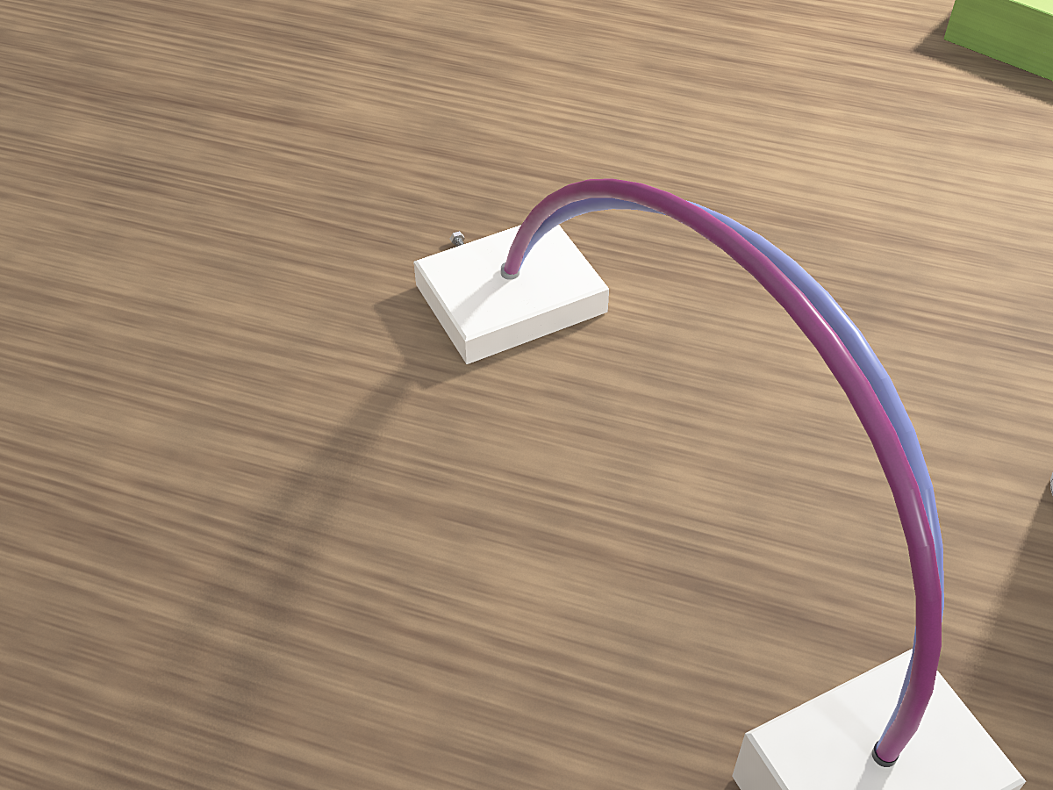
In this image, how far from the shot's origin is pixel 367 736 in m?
0.652

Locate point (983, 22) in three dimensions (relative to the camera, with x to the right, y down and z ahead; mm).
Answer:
(399, -325, 1047)

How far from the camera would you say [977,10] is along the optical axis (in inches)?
41.08

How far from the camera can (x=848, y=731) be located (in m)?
0.593

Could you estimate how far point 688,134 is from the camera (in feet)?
3.260

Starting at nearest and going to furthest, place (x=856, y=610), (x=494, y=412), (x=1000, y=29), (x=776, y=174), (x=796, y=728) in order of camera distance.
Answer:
(x=796, y=728) < (x=856, y=610) < (x=494, y=412) < (x=776, y=174) < (x=1000, y=29)

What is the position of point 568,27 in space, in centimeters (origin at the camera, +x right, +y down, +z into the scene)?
(3.8, -33.6, 109.8)

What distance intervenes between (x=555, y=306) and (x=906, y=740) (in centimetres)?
38.4

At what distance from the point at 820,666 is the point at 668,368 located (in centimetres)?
23.7

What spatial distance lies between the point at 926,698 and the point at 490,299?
0.416 meters

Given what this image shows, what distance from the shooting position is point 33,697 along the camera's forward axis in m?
0.668

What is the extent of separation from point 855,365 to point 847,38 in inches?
26.95

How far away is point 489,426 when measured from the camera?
793 mm

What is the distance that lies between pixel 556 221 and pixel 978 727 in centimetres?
38.6

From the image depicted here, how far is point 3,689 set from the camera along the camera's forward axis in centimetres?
67.1

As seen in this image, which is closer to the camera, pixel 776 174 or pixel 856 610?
pixel 856 610

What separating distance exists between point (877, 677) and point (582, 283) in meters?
0.349

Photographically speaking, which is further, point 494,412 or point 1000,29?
point 1000,29

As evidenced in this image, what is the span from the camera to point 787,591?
0.710 metres

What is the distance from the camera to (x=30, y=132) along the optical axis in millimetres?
1001

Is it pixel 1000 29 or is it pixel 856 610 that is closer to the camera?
pixel 856 610

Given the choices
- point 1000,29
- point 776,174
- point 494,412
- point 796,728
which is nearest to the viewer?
point 796,728

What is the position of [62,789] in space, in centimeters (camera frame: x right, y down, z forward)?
(-24.5, 20.8, 63.4)
